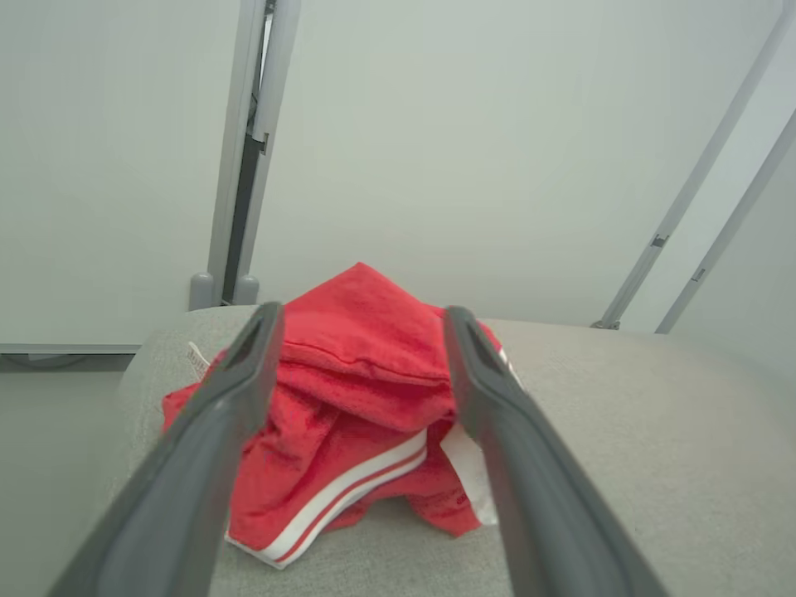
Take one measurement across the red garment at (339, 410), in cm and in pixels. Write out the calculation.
Real span ≈ 15.7 cm
Edges: (317, 287), (359, 519)
Apparent span = √((359 − 317)² + (519 − 287)²) = 236 px
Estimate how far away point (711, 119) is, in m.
0.935
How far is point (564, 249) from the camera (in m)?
0.999
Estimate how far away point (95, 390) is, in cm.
72.5
